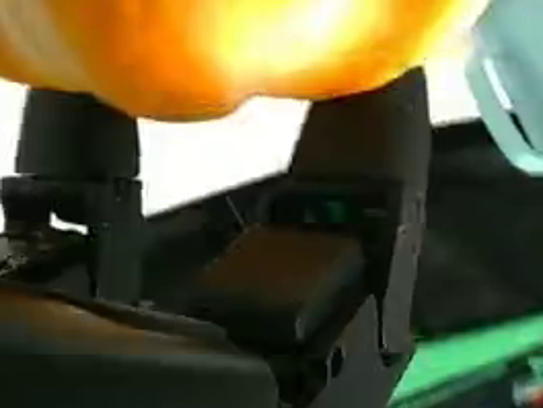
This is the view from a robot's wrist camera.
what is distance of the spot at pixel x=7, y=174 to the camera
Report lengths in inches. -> about 14.6 in
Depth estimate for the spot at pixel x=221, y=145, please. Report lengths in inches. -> about 16.7 in
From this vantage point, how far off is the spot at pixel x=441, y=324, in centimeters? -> about 82.7 cm
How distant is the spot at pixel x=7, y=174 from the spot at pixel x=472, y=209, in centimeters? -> about 60.5 cm
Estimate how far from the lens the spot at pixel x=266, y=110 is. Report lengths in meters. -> about 0.409 m
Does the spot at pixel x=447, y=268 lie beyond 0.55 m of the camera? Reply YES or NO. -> YES
